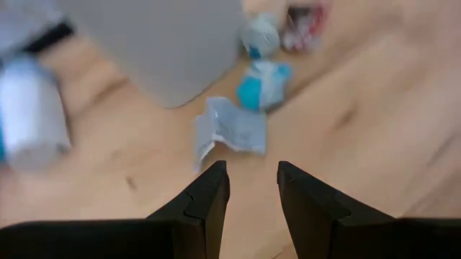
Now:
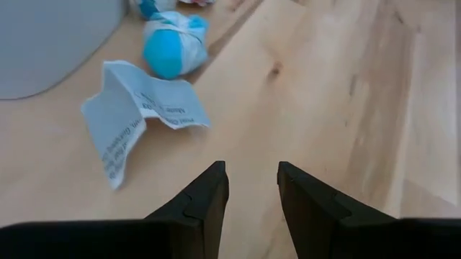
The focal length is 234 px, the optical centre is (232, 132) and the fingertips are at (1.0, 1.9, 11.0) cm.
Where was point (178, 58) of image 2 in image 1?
[257, 99]
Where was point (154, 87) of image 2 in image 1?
[237, 117]
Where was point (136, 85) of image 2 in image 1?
[223, 115]
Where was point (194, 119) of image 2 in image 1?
[252, 146]
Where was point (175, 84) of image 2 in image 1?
[253, 117]
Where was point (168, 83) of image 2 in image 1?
[250, 115]
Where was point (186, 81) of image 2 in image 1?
[264, 115]
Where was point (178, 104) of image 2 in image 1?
[247, 133]
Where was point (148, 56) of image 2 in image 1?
[239, 94]
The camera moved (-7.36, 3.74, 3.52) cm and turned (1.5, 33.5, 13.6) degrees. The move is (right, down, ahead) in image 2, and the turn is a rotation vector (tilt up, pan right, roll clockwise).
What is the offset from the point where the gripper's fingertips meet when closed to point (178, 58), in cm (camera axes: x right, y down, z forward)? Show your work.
Match in image 1: (257, 99)
Lens distortion: small
Without the rotation = (257, 99) rotated by (-1.5, -33.5, -13.6) degrees = (103, 114)
Shift in x = 103 − 178 = -75 px
Pixels from centre = 103 − 232 = -129 px
Depth = (focal length × move right − pixels from centre × move ahead) / shift = (234 × (-7.36) − (-129) × 3.52) / (-75) = (-1722.24 − (-454.08)) / (-75) = -1268.16 / (-75) = 16.9 cm
Right of the camera = (x − centre x) × depth / focal length = (178 − 232) × 16.9 / 234 = -3.9 cm
Down from the camera = (y − centre y) × depth / focal length = (58 − 132) × 16.9 / 234 = -5.3 cm
Offset = (right, down, depth) − fingertips = (-3.9, -5.3, 16.9) − (1.0, 1.9, 11.0) = (-4.9, -7.2, 5.9) cm
Between the fingers? no
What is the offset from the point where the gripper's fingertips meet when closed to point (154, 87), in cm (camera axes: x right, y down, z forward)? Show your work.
Match in image 1: (237, 117)
Lens distortion: small
Without the rotation = (237, 117) rotated by (-1.5, -33.5, -13.6) degrees = (82, 139)
Shift in x = 82 − 154 = -72 px
Pixels from centre = 82 − 232 = -150 px
Depth = (focal length × move right − pixels from centre × move ahead) / shift = (234 × (-7.36) − (-150) × 3.52) / (-72) = (-1722.24 − (-528)) / (-72) = -1194.24 / (-72) = 16.6 cm
Right of the camera = (x − centre x) × depth / focal length = (154 − 232) × 16.6 / 234 = -5.5 cm
Down from the camera = (y − centre y) × depth / focal length = (87 − 132) × 16.6 / 234 = -3.2 cm
Offset = (right, down, depth) − fingertips = (-5.5, -3.2, 16.6) − (1.0, 1.9, 11.0) = (-6.5, -5.1, 5.6) cm
Between the fingers? no
